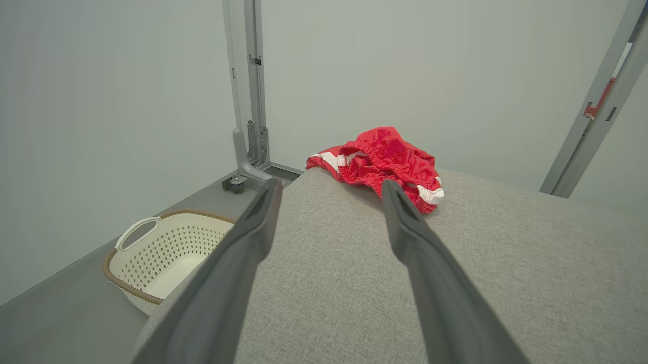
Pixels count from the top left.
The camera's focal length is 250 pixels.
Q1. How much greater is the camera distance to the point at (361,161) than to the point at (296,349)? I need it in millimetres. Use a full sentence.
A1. Taking the point at (296,349) as the reference, the point at (361,161) is farther away by 202 millimetres.

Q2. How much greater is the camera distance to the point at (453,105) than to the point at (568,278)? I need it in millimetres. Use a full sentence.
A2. Taking the point at (568,278) as the reference, the point at (453,105) is farther away by 448 millimetres.

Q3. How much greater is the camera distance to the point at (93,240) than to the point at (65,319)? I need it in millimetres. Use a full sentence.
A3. Taking the point at (65,319) as the reference, the point at (93,240) is farther away by 118 millimetres.

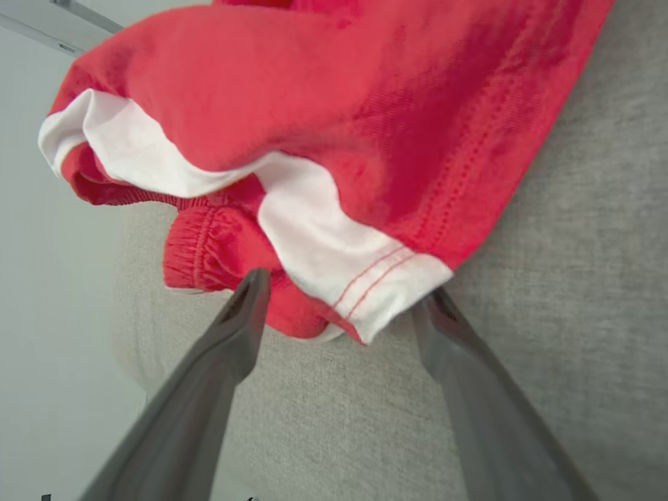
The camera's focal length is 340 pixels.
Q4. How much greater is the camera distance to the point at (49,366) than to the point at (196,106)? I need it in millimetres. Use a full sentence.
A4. Taking the point at (196,106) as the reference, the point at (49,366) is farther away by 654 millimetres.

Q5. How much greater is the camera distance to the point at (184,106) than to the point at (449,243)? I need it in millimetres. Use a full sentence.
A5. Taking the point at (449,243) as the reference, the point at (184,106) is farther away by 30 millimetres.

